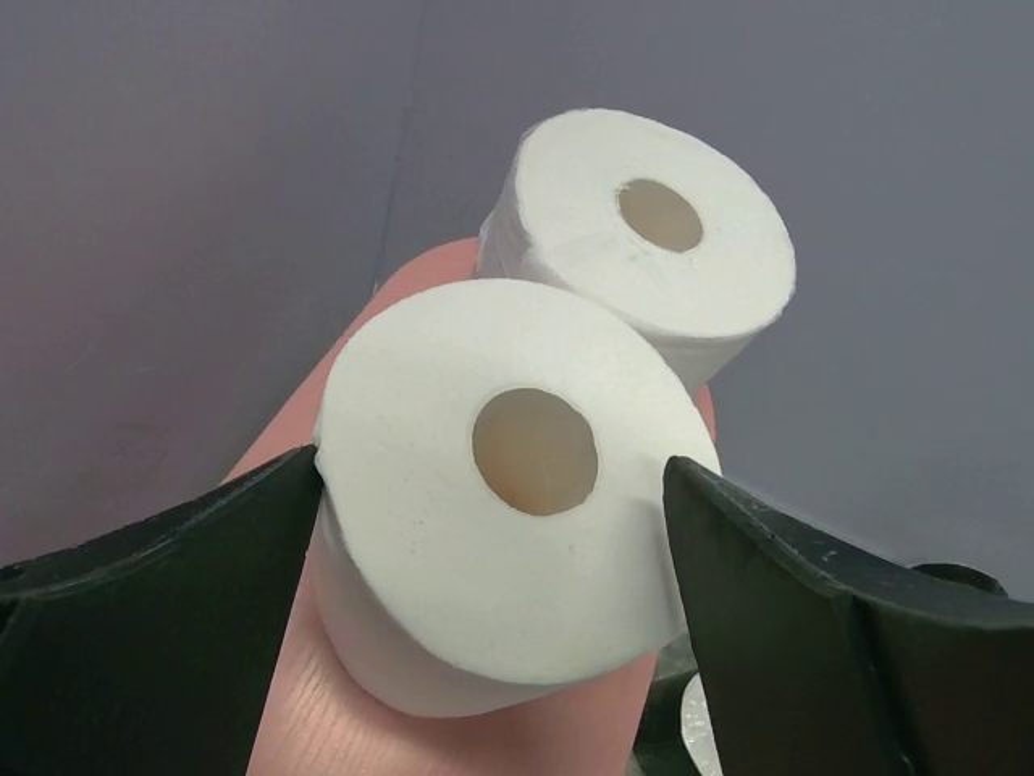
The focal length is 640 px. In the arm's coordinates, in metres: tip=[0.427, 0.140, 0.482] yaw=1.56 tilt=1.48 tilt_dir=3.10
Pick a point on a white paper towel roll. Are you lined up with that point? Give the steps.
White paper towel roll: at (622, 210)
Where the gripper would land if lowered vertically: (485, 474)
Gap right in the picture: about 0.046 m
Gap up in the picture: about 0.111 m
Picture right, in the arm's axes = (cos(yaw), sin(yaw)) = (cos(1.56), sin(1.56)) = (0.011, 1.000)
Picture up, in the arm's axes = (-sin(yaw), cos(yaw)) = (-1.000, 0.011)
Move = gap right * picture right + gap up * picture up = 0.046 * (0.011, 1.000) + 0.111 * (-1.000, 0.011) = (-0.110, 0.047) m
Target = tip + move = (0.427, 0.140) + (-0.110, 0.047) = (0.317, 0.187) m
Distance to move = sqrt((-0.110)^2 + 0.047^2) = 0.120 m
Lined up (within 0.02 m)? 0.120 >= 0.02, so no
